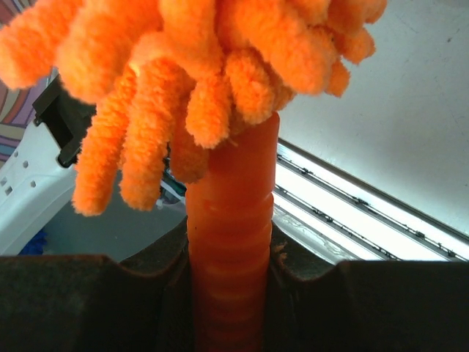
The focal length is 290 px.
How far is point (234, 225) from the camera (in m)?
0.078
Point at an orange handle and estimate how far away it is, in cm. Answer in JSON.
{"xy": [230, 203], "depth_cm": 7.5}
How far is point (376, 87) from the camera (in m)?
0.245
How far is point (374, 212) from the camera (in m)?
0.261
